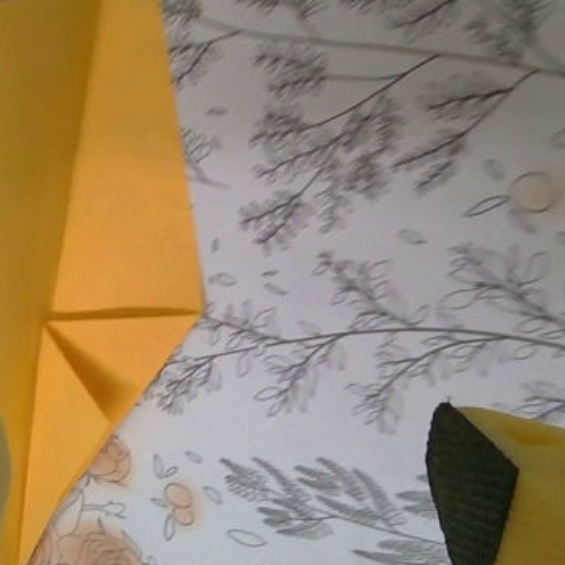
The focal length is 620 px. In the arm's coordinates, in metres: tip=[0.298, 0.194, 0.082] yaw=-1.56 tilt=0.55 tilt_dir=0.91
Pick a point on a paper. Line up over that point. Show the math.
Paper: at (3, 147)
Spot straight below the gripper: (340, 313)
Error right in the picture ≈ -0.079 m
Error up in the picture ≈ 0.044 m
Picture right, in the arm's axes = (cos(yaw), sin(yaw)) = (cos(-1.56), sin(-1.56)) = (0.011, -1.000)
Picture up, in the arm's axes = (-sin(yaw), cos(yaw)) = (1.000, 0.011)
Move = error right * picture right + error up * picture up = -0.079 * (0.011, -1.000) + 0.044 * (1.000, 0.011) = (0.043, 0.079) m
Target = tip + move = (0.298, 0.194) + (0.043, 0.079) = (0.341, 0.273) m
Distance to move = sqrt(0.043^2 + 0.079^2) = 0.090 m
Lined up already (within 0.02 m)? 0.090 >= 0.02, so no
